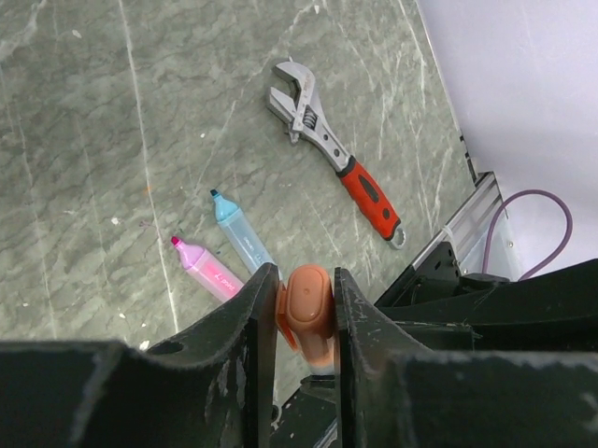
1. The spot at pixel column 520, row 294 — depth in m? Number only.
0.16
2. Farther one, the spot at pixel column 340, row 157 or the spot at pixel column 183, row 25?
spot at pixel column 340, row 157
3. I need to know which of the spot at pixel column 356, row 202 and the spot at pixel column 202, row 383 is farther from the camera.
spot at pixel column 356, row 202
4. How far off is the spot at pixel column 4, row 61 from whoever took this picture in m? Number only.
0.26
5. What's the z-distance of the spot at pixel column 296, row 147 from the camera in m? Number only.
0.40
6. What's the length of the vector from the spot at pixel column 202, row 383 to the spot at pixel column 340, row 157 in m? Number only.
0.39
